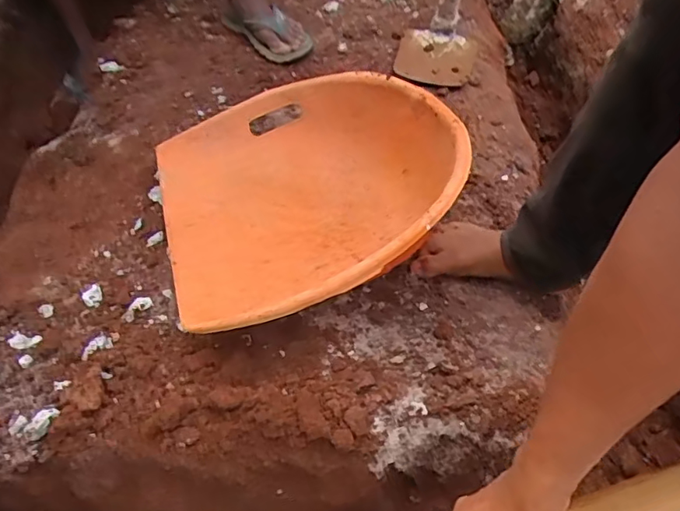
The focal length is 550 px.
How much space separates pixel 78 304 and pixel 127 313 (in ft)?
0.259

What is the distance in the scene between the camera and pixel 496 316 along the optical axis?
0.716m

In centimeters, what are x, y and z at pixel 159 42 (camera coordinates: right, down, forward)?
(-44.8, -53.0, 136.1)

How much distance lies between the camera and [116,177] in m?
0.933

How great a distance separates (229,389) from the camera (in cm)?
59.6

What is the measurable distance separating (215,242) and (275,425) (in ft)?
0.891

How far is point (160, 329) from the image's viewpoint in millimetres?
700

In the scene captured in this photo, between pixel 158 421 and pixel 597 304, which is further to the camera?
pixel 158 421

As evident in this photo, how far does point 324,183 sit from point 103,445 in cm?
48.0

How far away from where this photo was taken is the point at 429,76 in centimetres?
106.9

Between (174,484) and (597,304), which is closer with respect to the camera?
(597,304)

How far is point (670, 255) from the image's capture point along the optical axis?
0.305 metres

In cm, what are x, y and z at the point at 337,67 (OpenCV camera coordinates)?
(-0.6, -40.3, 117.4)

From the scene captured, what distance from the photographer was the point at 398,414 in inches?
23.61

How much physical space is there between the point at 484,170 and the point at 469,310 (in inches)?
11.81

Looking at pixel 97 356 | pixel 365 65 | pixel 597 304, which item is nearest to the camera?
pixel 597 304

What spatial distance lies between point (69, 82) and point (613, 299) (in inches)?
63.65

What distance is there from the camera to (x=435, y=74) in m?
1.085

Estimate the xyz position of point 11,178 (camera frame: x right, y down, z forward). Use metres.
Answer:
(-0.761, -0.177, 1.266)

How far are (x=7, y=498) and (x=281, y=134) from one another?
0.602 m

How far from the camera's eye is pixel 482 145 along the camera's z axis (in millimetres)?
977

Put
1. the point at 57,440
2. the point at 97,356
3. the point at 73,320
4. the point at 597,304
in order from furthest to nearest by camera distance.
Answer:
the point at 73,320
the point at 97,356
the point at 57,440
the point at 597,304

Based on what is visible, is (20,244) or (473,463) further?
(20,244)
